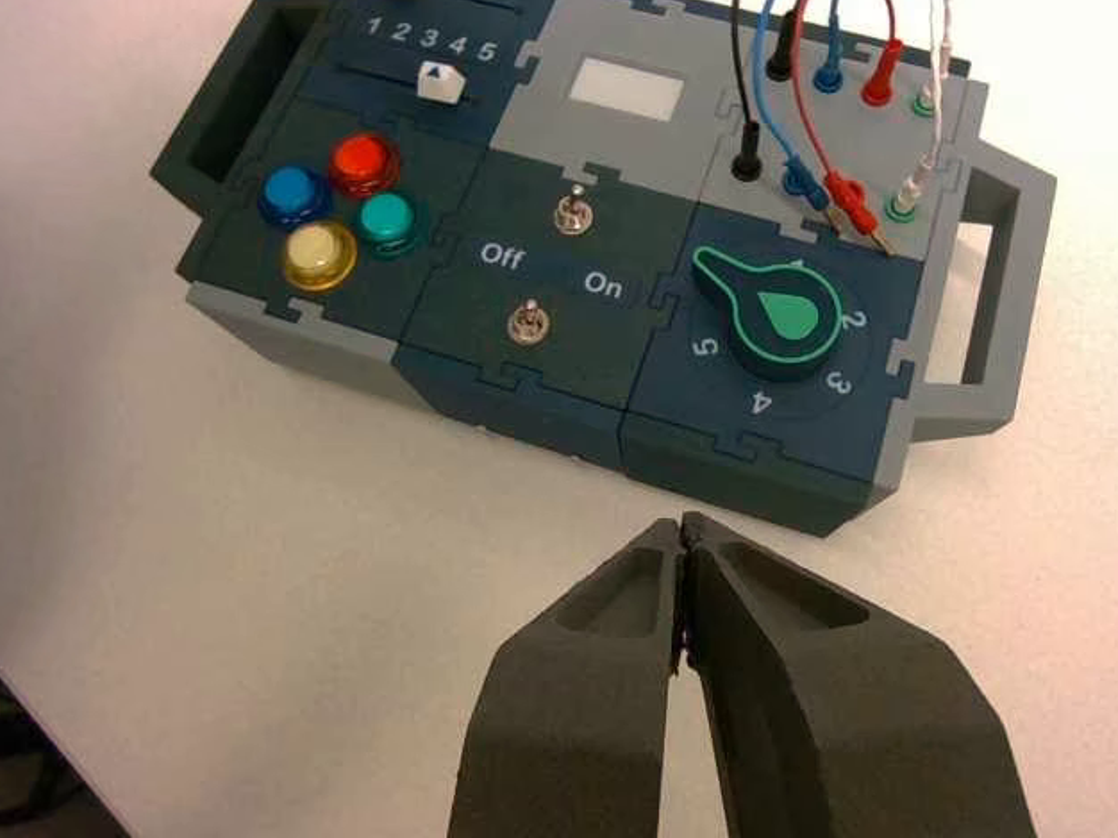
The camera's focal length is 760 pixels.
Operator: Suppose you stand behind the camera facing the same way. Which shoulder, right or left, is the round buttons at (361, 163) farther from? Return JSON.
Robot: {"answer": "right"}
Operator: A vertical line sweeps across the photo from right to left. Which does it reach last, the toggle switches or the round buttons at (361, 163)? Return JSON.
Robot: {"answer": "the round buttons"}
